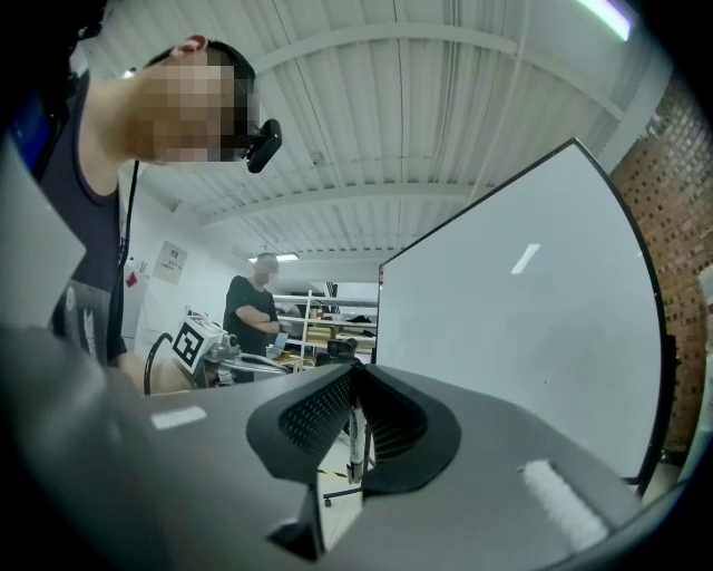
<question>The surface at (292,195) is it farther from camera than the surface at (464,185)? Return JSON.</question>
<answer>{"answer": true}</answer>
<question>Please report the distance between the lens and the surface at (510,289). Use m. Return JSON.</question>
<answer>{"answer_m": 0.40}</answer>
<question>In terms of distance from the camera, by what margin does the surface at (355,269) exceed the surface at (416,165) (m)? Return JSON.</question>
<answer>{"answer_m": 2.20}</answer>
